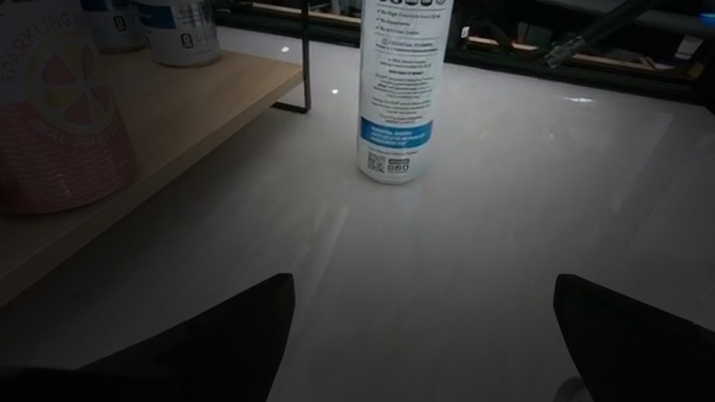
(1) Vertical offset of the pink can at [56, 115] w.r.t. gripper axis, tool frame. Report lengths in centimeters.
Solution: up 4
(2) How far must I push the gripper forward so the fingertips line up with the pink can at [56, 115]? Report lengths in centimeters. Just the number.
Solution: 6
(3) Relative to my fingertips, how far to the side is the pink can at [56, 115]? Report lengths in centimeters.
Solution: left 14
